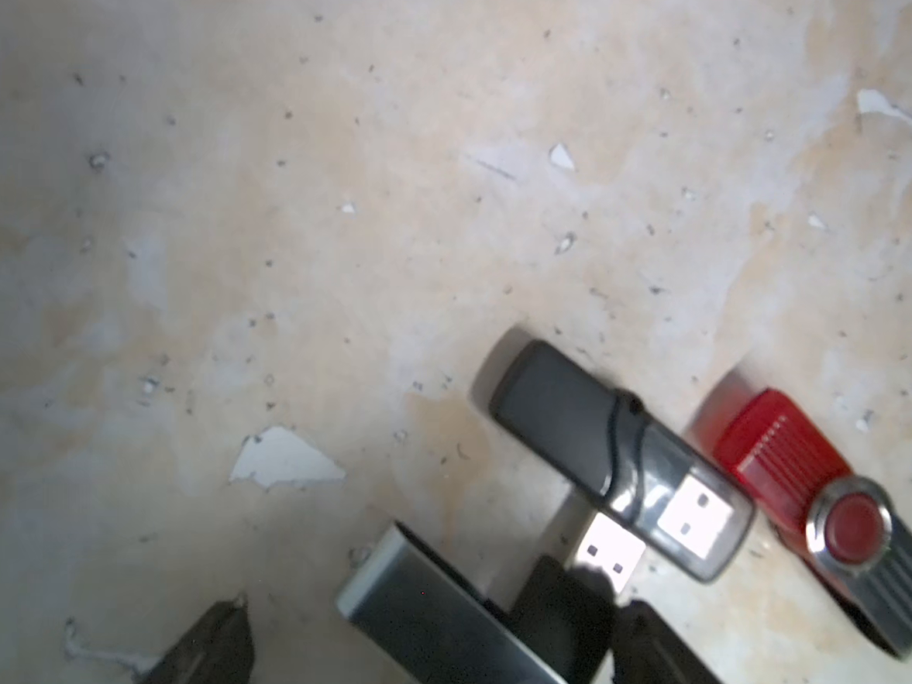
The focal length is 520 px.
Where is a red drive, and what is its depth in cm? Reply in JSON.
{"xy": [828, 508], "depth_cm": 9.6}
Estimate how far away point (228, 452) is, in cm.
9.6
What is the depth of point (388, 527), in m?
0.10
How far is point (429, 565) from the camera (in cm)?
9.0
